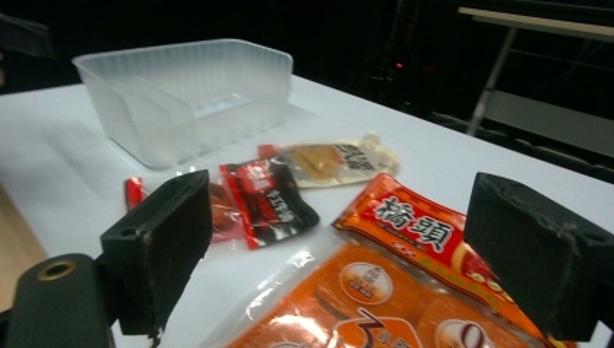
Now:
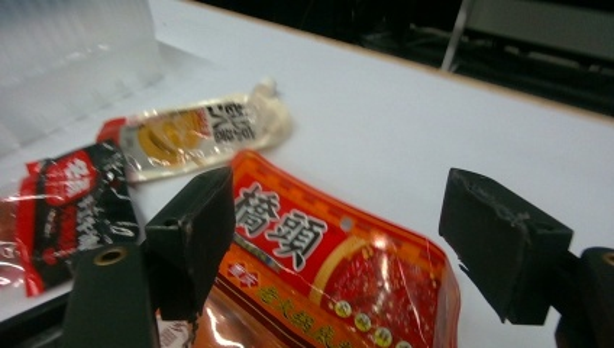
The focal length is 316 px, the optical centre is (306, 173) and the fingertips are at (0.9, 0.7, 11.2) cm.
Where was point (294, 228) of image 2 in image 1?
[428, 226]
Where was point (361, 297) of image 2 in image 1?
[488, 272]
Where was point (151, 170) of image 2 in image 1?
[306, 181]
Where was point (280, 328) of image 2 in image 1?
[442, 280]
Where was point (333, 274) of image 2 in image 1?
[465, 257]
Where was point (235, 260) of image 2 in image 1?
[394, 240]
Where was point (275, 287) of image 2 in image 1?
[428, 259]
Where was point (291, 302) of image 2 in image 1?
[442, 268]
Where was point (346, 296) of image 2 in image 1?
[477, 270]
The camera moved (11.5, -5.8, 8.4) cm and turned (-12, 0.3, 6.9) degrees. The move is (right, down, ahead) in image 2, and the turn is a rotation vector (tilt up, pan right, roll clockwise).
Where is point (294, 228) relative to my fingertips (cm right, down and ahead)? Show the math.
Same point in image 1: (428, 226)
Lens distortion: small
With the camera's turn undone = (428, 226) rotated by (12, -0.3, -6.9) degrees = (427, 145)
Disparity in x = 427 − 294 = 133 px
Pixels from centre = 427 − 306 = 121 px
Depth = (focal length × move right − pixels from centre × move ahead) ÷ disparity = (316 × 11.5 − 121 × 8.4) ÷ 133 = (3634 − 1016.4) ÷ 133 = 2617.6 ÷ 133 = 19.7 cm
Right of the camera = (x − centre x) × depth ÷ focal length = (294 − 306) × 19.7 ÷ 316 = -0.7 cm
Down from the camera = (y − centre y) × depth ÷ focal length = (228 − 173) × 19.7 ÷ 316 = 3.4 cm
From the fingertips = (right, down, depth) − fingertips = (-0.7, 3.4, 19.7) − (0.9, 0.7, 11.2) = (-1.6, 2.7, 8.5) cm
Between the fingers? no
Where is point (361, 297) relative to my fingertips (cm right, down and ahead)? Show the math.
Same point in image 1: (488, 272)
Lens distortion: small
With the camera's turn undone = (488, 272) rotated by (12, -0.3, -6.9) degrees = (486, 182)
Disparity in x = 486 − 361 = 125 px
Pixels from centre = 486 − 306 = 180 px
Depth = (focal length × move right − pixels from centre × move ahead) ÷ disparity = (316 × 11.5 − 180 × 8.4) ÷ 125 = (3634 − 1512) ÷ 125 = 2122 ÷ 125 = 17.0 cm
Right of the camera = (x − centre x) × depth ÷ focal length = (361 − 306) × 17.0 ÷ 316 = 3.0 cm
Down from the camera = (y − centre y) × depth ÷ focal length = (297 − 173) × 17.0 ÷ 316 = 6.7 cm
From the fingertips = (right, down, depth) − fingertips = (3.0, 6.7, 17.0) − (0.9, 0.7, 11.2) = (2.1, 6.0, 5.8) cm
Between the fingers? no
